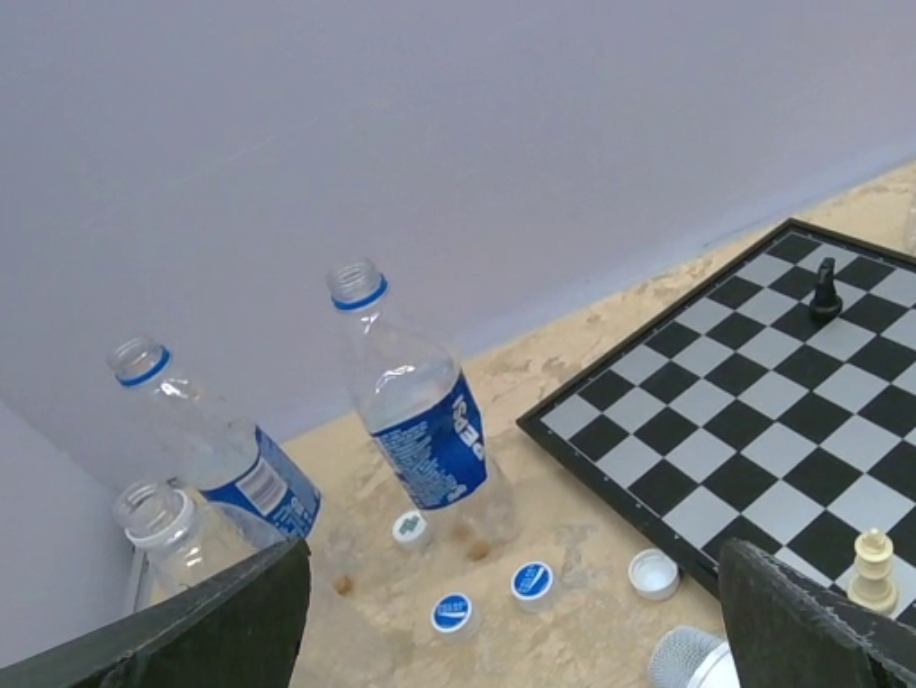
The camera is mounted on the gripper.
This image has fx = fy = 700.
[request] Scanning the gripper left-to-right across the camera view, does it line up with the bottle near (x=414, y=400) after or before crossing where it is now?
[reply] Before.
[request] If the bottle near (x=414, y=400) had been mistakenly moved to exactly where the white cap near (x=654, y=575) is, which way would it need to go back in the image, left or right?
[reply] Left.
